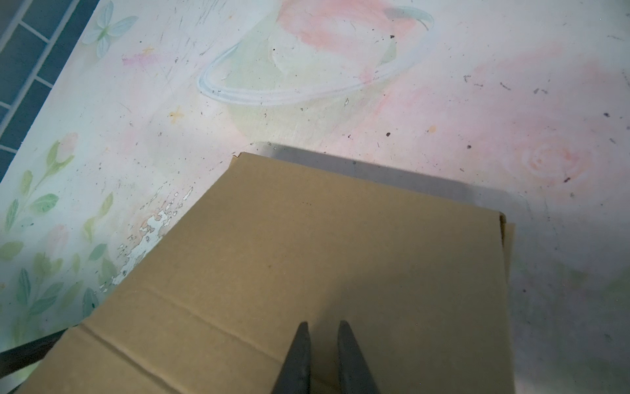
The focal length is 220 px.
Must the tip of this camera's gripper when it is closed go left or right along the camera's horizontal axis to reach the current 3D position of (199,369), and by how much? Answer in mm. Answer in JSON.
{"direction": "left", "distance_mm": 53}

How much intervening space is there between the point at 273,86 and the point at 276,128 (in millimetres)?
52

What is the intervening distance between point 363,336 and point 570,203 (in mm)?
182

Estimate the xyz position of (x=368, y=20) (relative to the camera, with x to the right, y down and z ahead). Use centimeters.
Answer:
(5.3, -19.0, 24.3)

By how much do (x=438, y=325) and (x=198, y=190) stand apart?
24.7 cm

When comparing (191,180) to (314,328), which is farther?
(191,180)

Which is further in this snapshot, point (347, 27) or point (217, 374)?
point (347, 27)

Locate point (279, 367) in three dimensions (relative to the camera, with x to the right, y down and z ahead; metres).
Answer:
(-0.018, 0.066, 0.097)

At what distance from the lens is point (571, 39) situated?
18.8 cm

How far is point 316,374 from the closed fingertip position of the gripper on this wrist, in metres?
0.017

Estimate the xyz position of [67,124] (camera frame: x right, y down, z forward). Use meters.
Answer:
(-0.381, -0.115, 0.334)

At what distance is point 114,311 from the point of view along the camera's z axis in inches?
4.60

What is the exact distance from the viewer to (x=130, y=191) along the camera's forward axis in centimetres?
27.1

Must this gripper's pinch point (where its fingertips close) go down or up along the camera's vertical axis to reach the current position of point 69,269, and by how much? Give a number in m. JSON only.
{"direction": "down", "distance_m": 0.020}

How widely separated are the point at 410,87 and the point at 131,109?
1.180ft

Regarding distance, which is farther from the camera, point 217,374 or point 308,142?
point 308,142

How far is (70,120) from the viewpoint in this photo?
33.5cm

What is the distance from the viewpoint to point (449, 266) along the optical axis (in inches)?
4.78

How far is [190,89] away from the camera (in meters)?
0.287

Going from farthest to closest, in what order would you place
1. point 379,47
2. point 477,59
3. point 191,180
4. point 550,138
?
point 191,180 > point 379,47 > point 477,59 > point 550,138

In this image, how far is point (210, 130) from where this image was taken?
262mm

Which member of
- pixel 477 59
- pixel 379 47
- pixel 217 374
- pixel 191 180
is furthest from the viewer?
pixel 191 180

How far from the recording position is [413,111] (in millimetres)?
206

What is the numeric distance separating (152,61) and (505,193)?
1.480 feet

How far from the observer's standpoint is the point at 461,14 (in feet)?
0.715

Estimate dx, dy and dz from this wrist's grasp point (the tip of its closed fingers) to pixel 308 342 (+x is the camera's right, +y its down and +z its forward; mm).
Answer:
(-3, -2, -10)

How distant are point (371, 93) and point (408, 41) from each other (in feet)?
0.207
